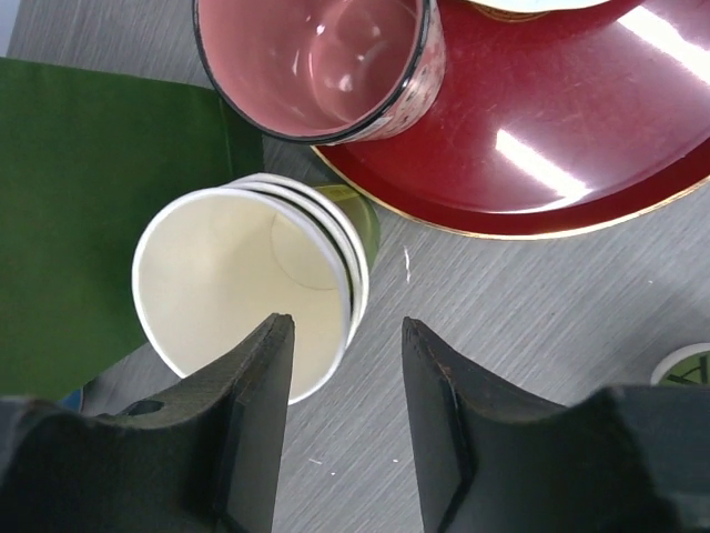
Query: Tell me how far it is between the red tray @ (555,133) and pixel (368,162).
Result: ~0.109 metres
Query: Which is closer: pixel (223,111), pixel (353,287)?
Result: Pixel (353,287) is closer.
